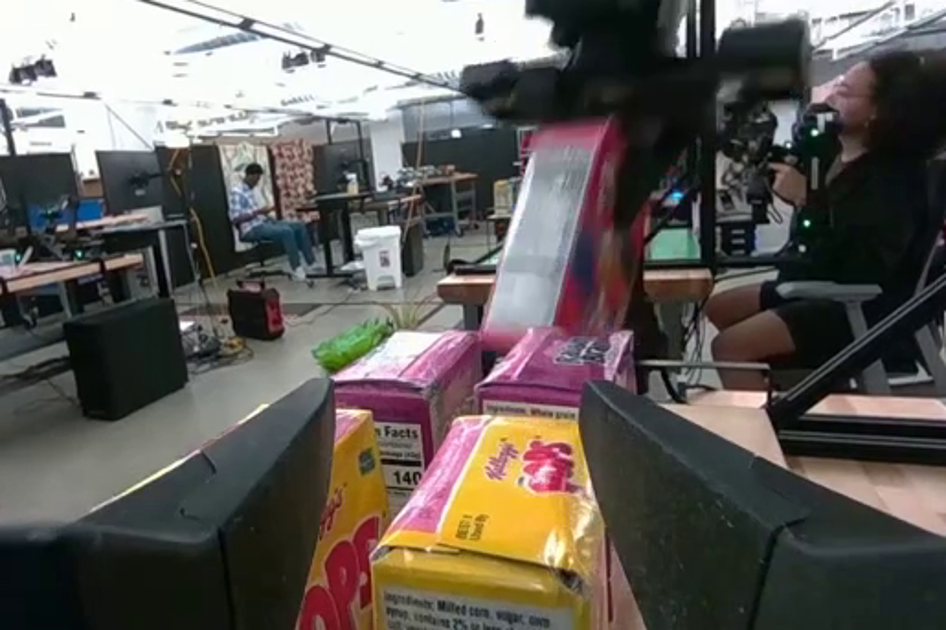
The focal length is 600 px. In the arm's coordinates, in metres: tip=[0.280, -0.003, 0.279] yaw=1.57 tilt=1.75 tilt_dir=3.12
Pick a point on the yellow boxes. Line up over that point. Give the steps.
Yellow boxes: pixel (500, 518)
Where the gripper would land: (476, 547)
Offset right in the image ~ 0.006 m
Offset up in the image ~ 0.008 m
Image right, in the arm's axes = (cos(yaw), sin(yaw)) = (cos(1.57), sin(1.57)) = (0.001, 1.000)
Image up, in the arm's axes = (-sin(yaw), cos(yaw)) = (-1.000, 0.001)
Move = offset right * image right + offset up * image up = 0.006 * (0.001, 1.000) + 0.008 * (-1.000, 0.001) = (-0.008, 0.006) m
Target = tip + move = (0.280, -0.003) + (-0.008, 0.006) = (0.272, 0.003) m
Distance to move = sqrt((-0.008)**2 + 0.006**2) = 0.010 m
Lined up before moving (within 0.02 m)? 0.010 < 0.02, so yes
